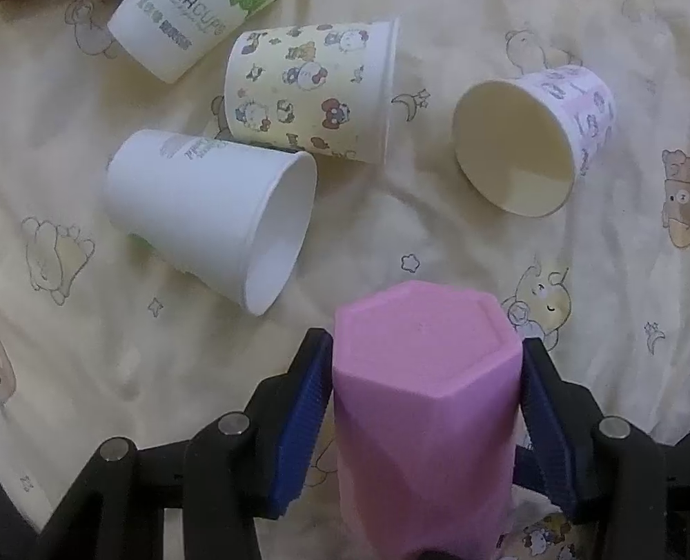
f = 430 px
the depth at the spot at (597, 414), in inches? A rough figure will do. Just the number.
3

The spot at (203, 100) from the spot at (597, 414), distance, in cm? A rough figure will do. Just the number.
21

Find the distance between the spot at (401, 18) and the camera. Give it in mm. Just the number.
202

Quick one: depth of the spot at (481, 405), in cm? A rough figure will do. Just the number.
10

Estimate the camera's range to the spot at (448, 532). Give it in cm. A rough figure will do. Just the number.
11

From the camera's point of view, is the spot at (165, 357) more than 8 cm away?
yes

